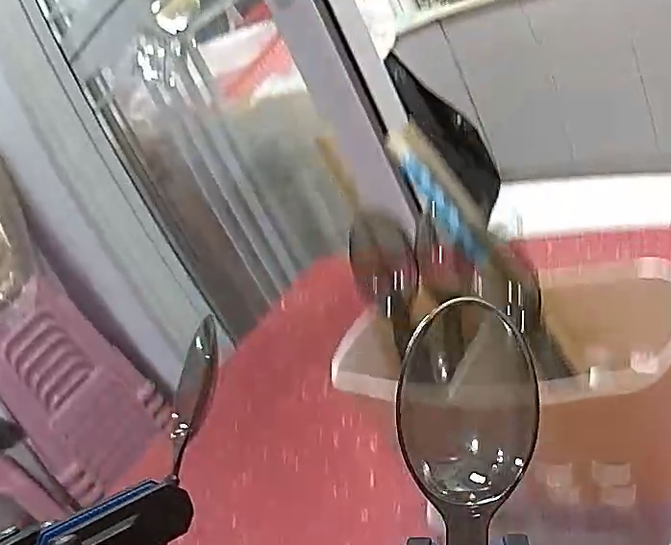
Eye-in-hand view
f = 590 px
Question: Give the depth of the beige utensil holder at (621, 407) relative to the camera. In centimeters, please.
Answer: I'd estimate 18.1 cm.

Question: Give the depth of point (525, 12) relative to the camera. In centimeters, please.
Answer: I'd estimate 187.4 cm.

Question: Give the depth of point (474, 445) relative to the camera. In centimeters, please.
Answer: I'd estimate 12.2 cm.

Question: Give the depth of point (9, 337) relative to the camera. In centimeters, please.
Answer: I'd estimate 136.5 cm.

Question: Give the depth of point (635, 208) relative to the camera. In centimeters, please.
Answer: I'd estimate 173.2 cm.

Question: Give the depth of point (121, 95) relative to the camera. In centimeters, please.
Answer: I'd estimate 104.0 cm.

